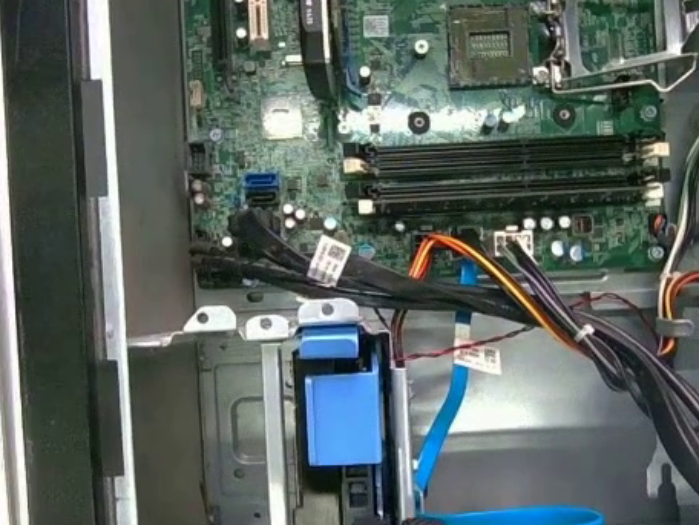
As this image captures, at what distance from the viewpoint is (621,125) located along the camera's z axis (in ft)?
1.048

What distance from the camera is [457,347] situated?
0.857 feet

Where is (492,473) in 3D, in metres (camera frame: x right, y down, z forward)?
(0.079, 0.116, 0.324)

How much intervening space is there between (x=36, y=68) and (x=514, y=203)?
8.55 inches

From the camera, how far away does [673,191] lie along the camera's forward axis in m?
0.321

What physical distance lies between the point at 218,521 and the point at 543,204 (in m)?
0.238

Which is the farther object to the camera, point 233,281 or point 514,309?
point 233,281

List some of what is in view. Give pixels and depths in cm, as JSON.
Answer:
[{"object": "motherboard", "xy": [482, 108], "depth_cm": 32.1}, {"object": "disk", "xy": [336, 421], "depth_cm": 17.2}]

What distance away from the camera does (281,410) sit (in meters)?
0.176

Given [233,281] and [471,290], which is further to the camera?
[233,281]

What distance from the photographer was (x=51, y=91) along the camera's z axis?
16.4 cm

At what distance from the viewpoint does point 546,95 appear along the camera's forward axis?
1.053 ft

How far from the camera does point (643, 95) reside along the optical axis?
1.048ft

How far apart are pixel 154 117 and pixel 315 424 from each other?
15.4cm

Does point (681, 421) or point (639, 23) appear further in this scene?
point (639, 23)

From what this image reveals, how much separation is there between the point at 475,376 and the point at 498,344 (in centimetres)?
2.2

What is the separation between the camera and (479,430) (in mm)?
326

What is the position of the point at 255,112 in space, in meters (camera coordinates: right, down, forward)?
(-0.049, -0.077, 0.324)
